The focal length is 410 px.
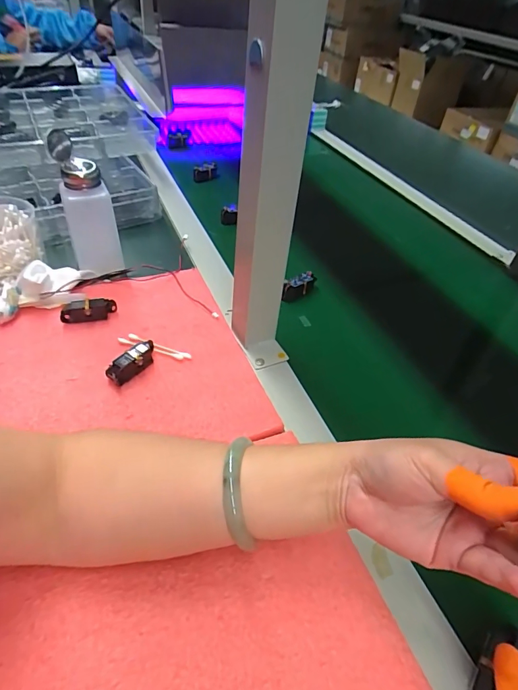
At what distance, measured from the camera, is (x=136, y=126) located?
27.90 inches

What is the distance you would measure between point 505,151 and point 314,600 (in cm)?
282.8

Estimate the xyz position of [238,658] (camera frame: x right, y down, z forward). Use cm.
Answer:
(-1.2, 18.9, 24.9)

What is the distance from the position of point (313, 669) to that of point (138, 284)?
0.41 meters

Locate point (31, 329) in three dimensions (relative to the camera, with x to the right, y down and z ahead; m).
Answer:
(-0.239, -0.016, 0.433)

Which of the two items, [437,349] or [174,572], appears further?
[437,349]

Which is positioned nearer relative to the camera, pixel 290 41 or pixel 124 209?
pixel 290 41

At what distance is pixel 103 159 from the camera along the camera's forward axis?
2.240ft

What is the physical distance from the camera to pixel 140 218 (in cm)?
62.5

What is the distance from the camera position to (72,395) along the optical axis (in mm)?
375

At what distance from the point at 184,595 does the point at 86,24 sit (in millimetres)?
1645

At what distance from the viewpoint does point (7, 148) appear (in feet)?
2.10

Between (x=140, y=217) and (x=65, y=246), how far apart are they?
11.7 cm

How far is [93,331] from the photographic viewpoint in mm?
438

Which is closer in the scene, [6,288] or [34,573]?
[34,573]

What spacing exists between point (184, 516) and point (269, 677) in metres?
0.11

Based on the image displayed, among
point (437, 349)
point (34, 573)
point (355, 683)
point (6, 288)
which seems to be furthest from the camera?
point (437, 349)

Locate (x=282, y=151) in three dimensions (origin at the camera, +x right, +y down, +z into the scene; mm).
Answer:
(18, -146, 310)

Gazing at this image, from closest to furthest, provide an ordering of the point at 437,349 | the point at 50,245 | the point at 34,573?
the point at 34,573
the point at 50,245
the point at 437,349

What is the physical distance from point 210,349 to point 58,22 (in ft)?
4.89

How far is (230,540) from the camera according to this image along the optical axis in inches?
10.51

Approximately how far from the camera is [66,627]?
25.3 cm

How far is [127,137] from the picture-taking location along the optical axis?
2.191 feet
